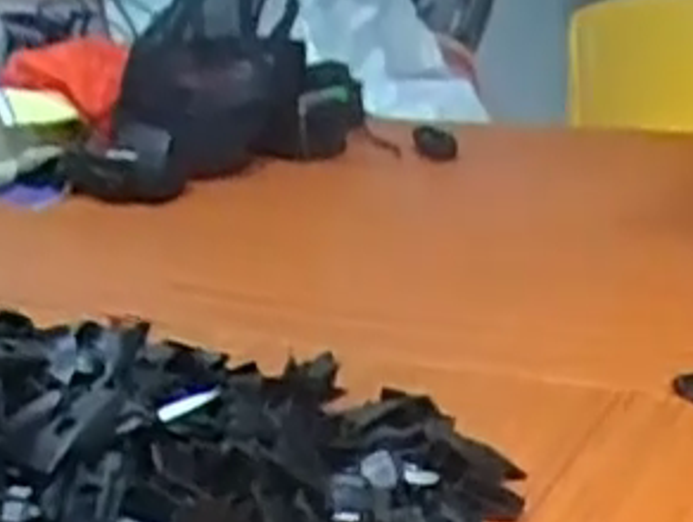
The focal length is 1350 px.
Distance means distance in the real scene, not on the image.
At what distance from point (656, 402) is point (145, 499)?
1.014ft

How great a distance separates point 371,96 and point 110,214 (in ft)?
2.472

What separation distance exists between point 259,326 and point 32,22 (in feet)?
1.886

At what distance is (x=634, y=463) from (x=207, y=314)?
304mm

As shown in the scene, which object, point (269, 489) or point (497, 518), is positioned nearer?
point (269, 489)

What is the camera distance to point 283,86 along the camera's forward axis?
1.148 metres

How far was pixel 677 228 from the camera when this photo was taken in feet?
3.054

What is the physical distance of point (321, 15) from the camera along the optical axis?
1675 millimetres

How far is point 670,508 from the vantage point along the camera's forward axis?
1.922 feet

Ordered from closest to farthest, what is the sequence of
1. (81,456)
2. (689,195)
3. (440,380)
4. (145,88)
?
(81,456), (440,380), (689,195), (145,88)

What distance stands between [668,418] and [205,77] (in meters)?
0.598

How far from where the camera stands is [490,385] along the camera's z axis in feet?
2.340

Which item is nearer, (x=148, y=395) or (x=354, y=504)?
(x=354, y=504)

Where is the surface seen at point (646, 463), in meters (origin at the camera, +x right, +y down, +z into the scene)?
(0.137, 0.093, 0.623)

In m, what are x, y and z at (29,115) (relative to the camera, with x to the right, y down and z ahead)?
(-0.276, -0.127, 1.162)

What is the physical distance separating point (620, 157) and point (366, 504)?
2.216 feet

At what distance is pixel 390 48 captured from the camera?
164.6cm

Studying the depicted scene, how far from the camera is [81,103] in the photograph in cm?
116.6

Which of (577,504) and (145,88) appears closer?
(577,504)

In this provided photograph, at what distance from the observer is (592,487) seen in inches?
23.70

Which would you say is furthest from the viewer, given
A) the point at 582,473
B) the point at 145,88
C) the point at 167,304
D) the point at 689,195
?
the point at 145,88

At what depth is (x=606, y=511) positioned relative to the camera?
1.911 ft

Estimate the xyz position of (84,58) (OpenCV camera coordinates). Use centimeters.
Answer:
(-22.6, -17.5, 115.7)
